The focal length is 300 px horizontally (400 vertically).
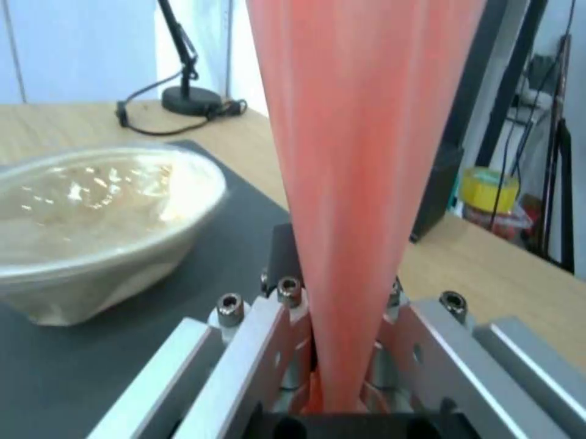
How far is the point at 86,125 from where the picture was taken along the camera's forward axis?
0.57 metres

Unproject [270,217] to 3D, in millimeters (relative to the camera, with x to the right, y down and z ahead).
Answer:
(-31, -1, 412)

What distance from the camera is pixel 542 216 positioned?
181.1 cm

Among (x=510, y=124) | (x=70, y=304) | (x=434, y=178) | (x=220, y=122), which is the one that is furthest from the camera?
(x=510, y=124)

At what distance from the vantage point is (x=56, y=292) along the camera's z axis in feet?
0.66

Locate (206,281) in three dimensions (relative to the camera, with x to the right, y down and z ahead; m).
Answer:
(-0.088, 0.048, 0.301)

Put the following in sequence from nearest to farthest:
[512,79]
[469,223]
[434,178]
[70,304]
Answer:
[70,304]
[434,178]
[469,223]
[512,79]

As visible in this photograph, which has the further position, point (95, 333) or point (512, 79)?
point (512, 79)

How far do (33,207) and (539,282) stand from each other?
59.5 cm

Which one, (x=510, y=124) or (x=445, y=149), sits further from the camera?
(x=510, y=124)

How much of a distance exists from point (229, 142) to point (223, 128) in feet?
0.23

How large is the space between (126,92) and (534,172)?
7.946 feet

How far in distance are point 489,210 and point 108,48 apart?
3.914 ft

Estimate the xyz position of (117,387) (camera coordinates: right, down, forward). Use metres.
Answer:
(-0.126, 0.091, 0.212)

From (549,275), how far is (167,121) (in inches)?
28.61

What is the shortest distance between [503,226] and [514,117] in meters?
0.82

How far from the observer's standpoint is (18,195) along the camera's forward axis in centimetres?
25.1

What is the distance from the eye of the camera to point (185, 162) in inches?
12.84

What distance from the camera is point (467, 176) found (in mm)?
715

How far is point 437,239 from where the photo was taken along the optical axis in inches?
17.86

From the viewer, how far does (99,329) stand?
24.2 cm

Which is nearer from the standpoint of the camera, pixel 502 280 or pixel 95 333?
pixel 95 333

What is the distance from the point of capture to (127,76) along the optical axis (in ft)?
3.47
